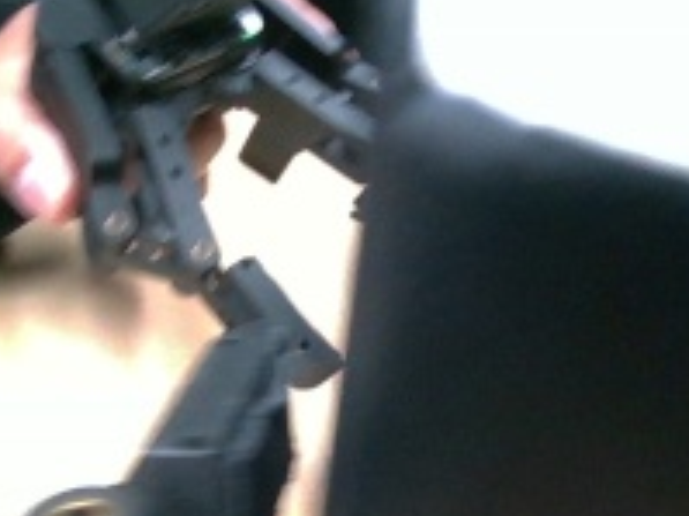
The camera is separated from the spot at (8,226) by 30.5 centimetres.
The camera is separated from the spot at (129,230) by 21.3 centimetres.
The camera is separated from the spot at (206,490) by 7.1 centimetres.
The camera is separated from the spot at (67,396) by 27.8 centimetres.
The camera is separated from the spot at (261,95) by 24.7 centimetres.
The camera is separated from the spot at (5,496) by 24.3 centimetres.
